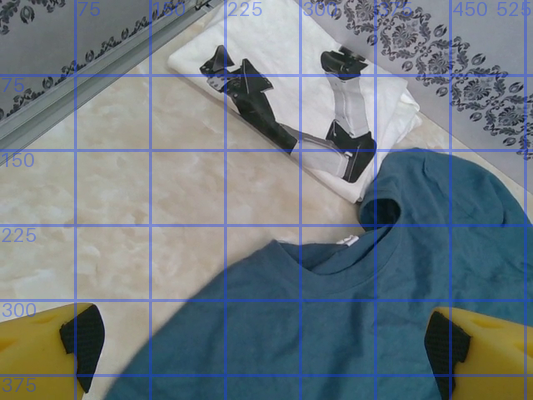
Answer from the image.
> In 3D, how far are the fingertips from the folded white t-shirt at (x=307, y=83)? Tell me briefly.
The separation between the fingertips and the folded white t-shirt at (x=307, y=83) measures 352 millimetres.
